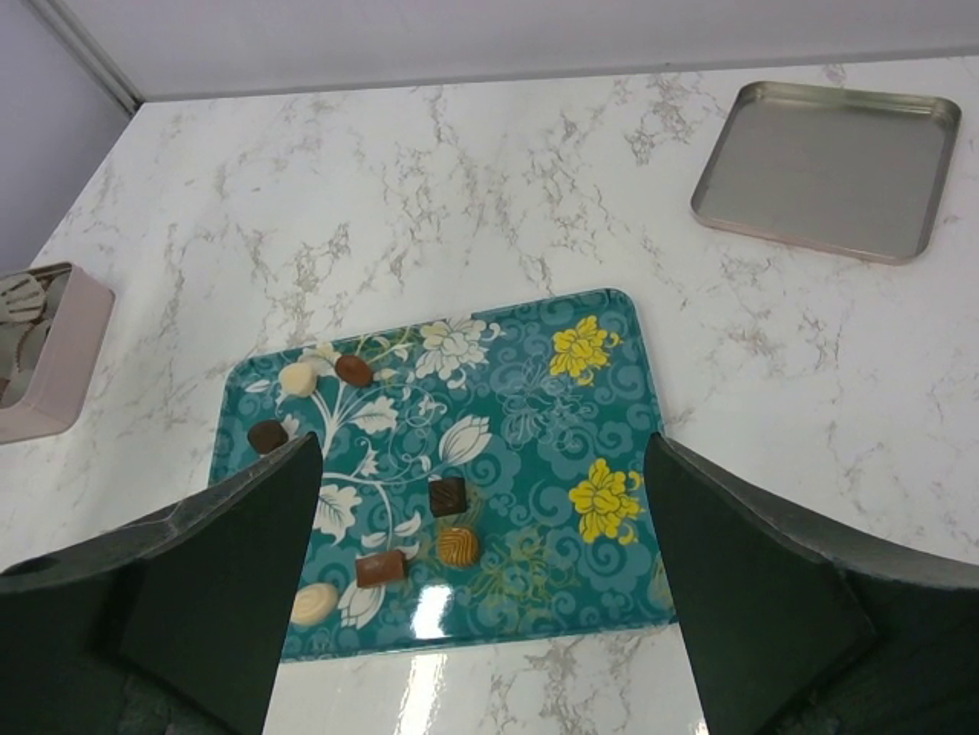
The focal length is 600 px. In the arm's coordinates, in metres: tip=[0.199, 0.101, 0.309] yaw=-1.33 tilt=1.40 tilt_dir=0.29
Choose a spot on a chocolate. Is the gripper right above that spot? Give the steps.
Chocolate: at (386, 567)
Spot straight below the gripper: (593, 616)
Error right in the picture ≈ -0.143 m
Error up in the picture ≈ 0.037 m
Picture right, in the arm's axes = (cos(yaw), sin(yaw)) = (cos(-1.33), sin(-1.33)) = (0.238, -0.971)
Picture up, in the arm's axes = (-sin(yaw), cos(yaw)) = (0.971, 0.238)
Move = error right × picture right + error up × picture up = -0.143 × (0.238, -0.971) + 0.037 × (0.971, 0.238) = (0.002, 0.148) m
Target = tip + move = (0.199, 0.101) + (0.002, 0.148) = (0.201, 0.249) m
Length of the move = √(0.002² + 0.148²) = 0.148 m
Lined up (within 0.02 m)? 0.148 ≥ 0.02, so no
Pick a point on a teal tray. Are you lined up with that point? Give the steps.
Teal tray: at (528, 398)
Spot straight below the gripper: (593, 616)
Error right in the picture ≈ -0.036 m
Error up in the picture ≈ 0.166 m
Picture right, in the arm's axes = (cos(yaw), sin(yaw)) = (cos(-1.33), sin(-1.33)) = (0.238, -0.971)
Picture up, in the arm's axes = (-sin(yaw), cos(yaw)) = (0.971, 0.238)
Move = error right × picture right + error up × picture up = -0.036 × (0.238, -0.971) + 0.166 × (0.971, 0.238) = (0.153, 0.074) m
Target = tip + move = (0.199, 0.101) + (0.153, 0.074) = (0.352, 0.175) m
Length of the move = √(0.153² + 0.074²) = 0.170 m
Lined up (within 0.02 m)? 0.170 ≥ 0.02, so no
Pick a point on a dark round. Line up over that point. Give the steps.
Dark round: at (355, 371)
Spot straight below the gripper: (593, 616)
Error right in the picture ≈ -0.184 m
Error up in the picture ≈ 0.204 m
Picture right, in the arm's axes = (cos(yaw), sin(yaw)) = (cos(-1.33), sin(-1.33)) = (0.238, -0.971)
Picture up, in the arm's axes = (-sin(yaw), cos(yaw)) = (0.971, 0.238)
Move = error right × picture right + error up × picture up = -0.184 × (0.238, -0.971) + 0.204 × (0.971, 0.238) = (0.154, 0.227) m
Target = tip + move = (0.199, 0.101) + (0.154, 0.227) = (0.353, 0.328) m
Length of the move = √(0.154² + 0.227²) = 0.274 m
Lined up before the move (within 0.02 m)? 0.274 ≥ 0.02, so no
